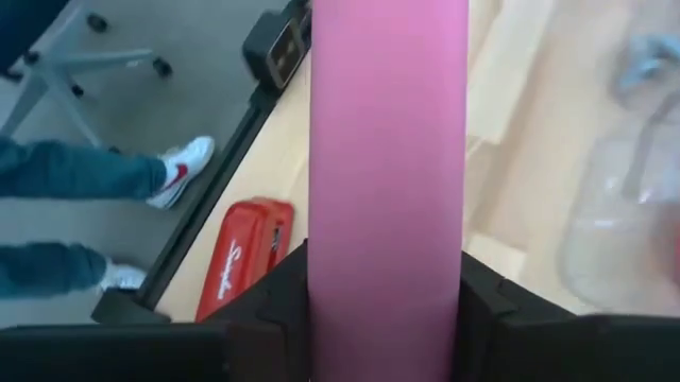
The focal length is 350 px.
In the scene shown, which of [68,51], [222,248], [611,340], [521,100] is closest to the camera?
[611,340]

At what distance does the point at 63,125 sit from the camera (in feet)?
4.195

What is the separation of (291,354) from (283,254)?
206 millimetres

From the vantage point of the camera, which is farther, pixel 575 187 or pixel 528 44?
pixel 528 44

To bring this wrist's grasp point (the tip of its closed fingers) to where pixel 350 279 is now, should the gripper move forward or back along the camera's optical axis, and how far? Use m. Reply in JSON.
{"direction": "back", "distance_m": 0.040}

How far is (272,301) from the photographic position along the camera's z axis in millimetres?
64

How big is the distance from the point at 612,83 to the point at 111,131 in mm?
1441

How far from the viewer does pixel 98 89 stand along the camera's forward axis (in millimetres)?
1310

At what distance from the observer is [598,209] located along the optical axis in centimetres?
26.9

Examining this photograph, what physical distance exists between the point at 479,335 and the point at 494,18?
0.349 meters

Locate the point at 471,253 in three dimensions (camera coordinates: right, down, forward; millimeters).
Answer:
(103, 46, 266)

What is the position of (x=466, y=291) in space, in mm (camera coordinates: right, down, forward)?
(27, 21, 73)

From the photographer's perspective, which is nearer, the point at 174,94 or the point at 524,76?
the point at 524,76

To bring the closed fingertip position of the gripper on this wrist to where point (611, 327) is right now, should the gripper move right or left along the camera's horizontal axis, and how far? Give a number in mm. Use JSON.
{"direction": "right", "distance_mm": 22}

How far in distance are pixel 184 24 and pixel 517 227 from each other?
1.507 meters

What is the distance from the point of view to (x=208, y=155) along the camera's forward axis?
1166 mm

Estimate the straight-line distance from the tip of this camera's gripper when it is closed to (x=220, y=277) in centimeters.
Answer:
13.6

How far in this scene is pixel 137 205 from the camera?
46.45 inches

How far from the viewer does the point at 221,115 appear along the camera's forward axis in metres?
1.231

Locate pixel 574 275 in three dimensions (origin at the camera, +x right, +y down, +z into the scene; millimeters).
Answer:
(178, 62, 256)

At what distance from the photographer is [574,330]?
0.046m

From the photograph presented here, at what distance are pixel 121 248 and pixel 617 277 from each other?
1.292 m

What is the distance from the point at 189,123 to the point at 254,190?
107.9 cm

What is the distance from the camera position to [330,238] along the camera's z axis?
0.227 feet

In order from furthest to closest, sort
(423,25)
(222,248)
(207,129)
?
(207,129) → (222,248) → (423,25)

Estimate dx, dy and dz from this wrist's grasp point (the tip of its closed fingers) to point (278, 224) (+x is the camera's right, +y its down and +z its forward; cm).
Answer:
(-5.6, 0.5, 15.5)

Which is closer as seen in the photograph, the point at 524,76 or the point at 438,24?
the point at 438,24
